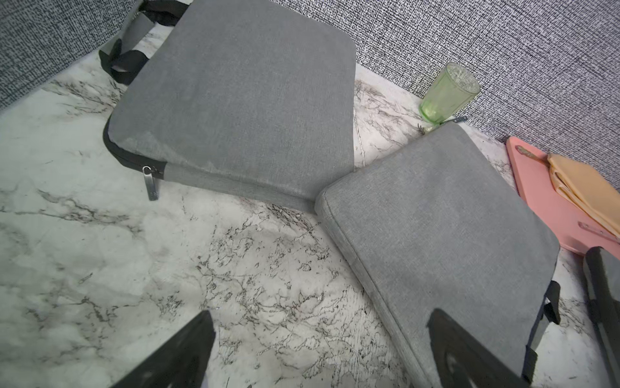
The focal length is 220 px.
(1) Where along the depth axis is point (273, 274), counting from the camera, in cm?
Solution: Approx. 24.5 centimetres
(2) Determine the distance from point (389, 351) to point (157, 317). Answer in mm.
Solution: Approx. 245 millimetres
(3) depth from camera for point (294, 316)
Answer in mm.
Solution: Approx. 234 millimetres
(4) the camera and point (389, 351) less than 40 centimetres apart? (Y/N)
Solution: Y
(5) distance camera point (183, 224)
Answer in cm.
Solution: Approx. 23.6 centimetres
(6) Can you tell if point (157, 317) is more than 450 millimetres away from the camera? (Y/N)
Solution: N
